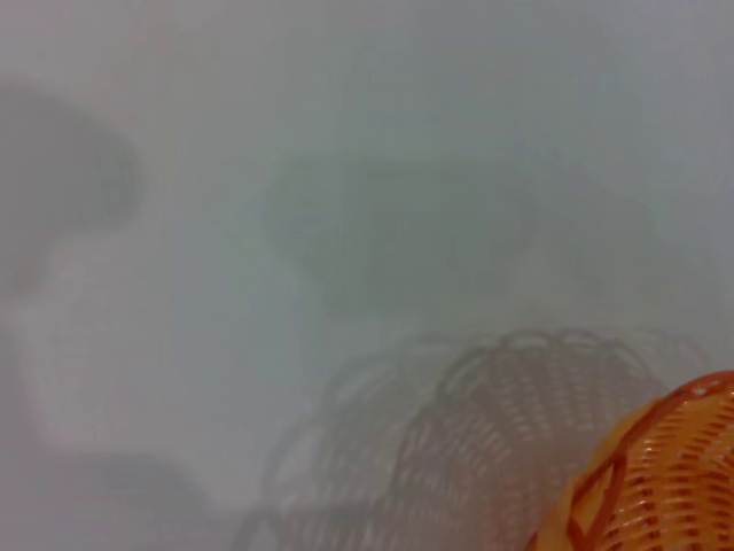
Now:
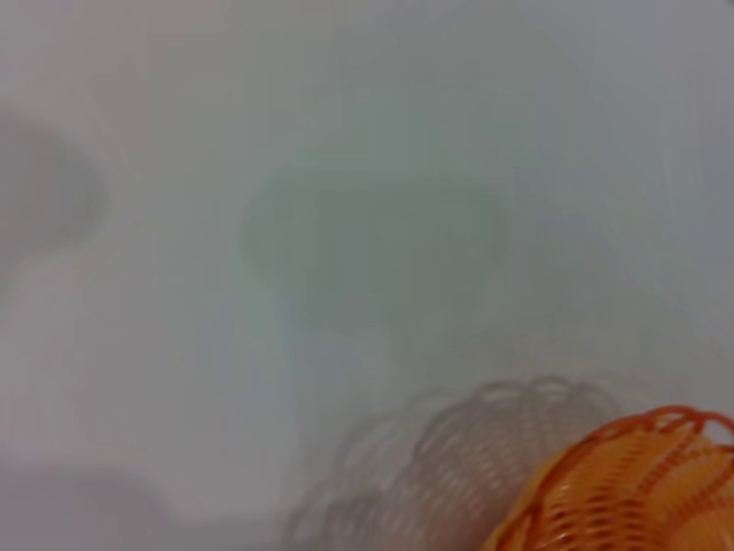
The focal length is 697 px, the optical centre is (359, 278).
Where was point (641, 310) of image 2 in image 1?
[673, 266]
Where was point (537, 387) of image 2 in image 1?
[565, 337]
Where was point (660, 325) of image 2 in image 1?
[692, 282]
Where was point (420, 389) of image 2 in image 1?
[446, 332]
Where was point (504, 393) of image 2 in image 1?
[531, 341]
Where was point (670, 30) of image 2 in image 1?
out of view
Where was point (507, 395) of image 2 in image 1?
[534, 343]
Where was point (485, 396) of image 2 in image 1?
[512, 343]
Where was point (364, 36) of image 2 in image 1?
out of view
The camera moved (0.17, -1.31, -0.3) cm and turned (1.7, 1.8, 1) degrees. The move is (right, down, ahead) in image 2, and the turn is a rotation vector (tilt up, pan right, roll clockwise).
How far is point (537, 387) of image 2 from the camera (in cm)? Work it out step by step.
In image 1: (565, 337)
Lens distortion: small
Without the rotation = (565, 337) rotated by (-1.7, -1.8, -1) degrees = (543, 354)
Shift in y = 354 − 387 = -33 px
Pixels from centre = 354 − 278 = 76 px
Depth = (focal length × move down − pixels from centre × move ahead) ÷ shift = (697 × (-1.31) − 76 × (-0.3)) ÷ (-33) = (-913.07 − (-22.8)) ÷ (-33) = -890.27 ÷ (-33) = 27.0 cm
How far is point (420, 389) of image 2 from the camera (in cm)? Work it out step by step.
In image 1: (446, 332)
Lens distortion: small
Without the rotation = (446, 332) rotated by (-1.7, -1.8, -1) degrees = (425, 351)
Shift in y = 351 − 389 = -38 px
Pixels from centre = 351 − 278 = 73 px
Depth = (focal length × move down − pixels from centre × move ahead) ÷ shift = (697 × (-1.31) − 73 × (-0.3)) ÷ (-38) = (-913.07 − (-21.9)) ÷ (-38) = -891.17 ÷ (-38) = 23.5 cm
